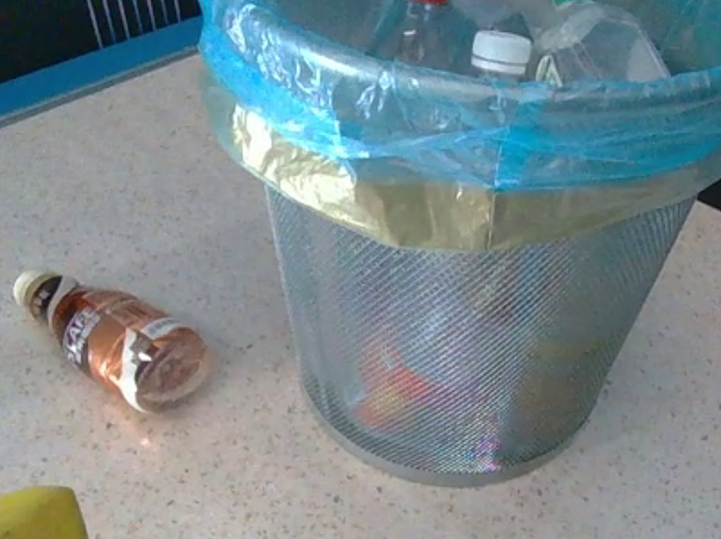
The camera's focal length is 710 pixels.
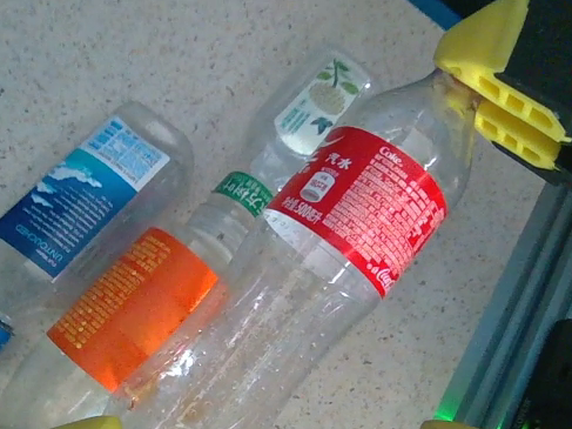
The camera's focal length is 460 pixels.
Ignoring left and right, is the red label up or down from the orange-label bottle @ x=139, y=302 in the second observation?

Up

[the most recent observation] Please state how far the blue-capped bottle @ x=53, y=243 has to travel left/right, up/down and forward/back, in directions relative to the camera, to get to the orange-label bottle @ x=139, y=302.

Right: 4.2 cm, then down: 2.8 cm, then back: 0.1 cm

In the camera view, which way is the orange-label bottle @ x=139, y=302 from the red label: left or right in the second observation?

Left

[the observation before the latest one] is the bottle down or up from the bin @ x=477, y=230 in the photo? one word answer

Down

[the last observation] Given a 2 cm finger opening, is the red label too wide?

Yes

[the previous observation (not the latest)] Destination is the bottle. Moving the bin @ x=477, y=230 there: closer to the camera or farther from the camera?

Farther

